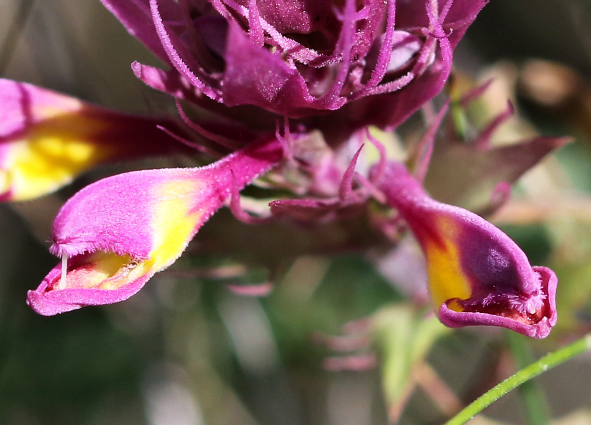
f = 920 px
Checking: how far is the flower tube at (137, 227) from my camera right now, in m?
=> 0.065 m
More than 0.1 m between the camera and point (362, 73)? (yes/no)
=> no
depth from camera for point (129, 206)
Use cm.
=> 6.5 cm
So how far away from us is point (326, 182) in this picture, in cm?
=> 8.1 cm
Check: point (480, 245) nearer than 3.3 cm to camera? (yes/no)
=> no
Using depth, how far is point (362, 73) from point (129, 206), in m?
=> 0.020 m
